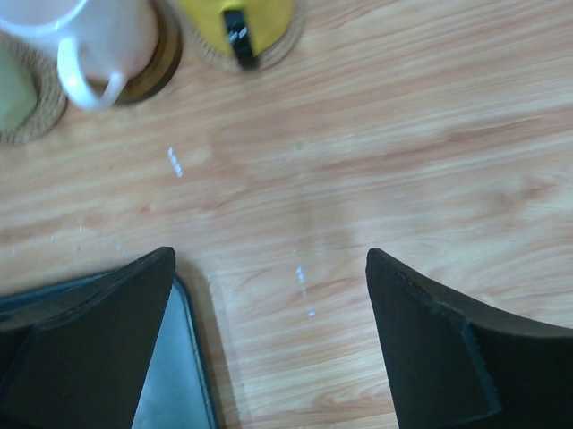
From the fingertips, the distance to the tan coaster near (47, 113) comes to 282 millimetres.
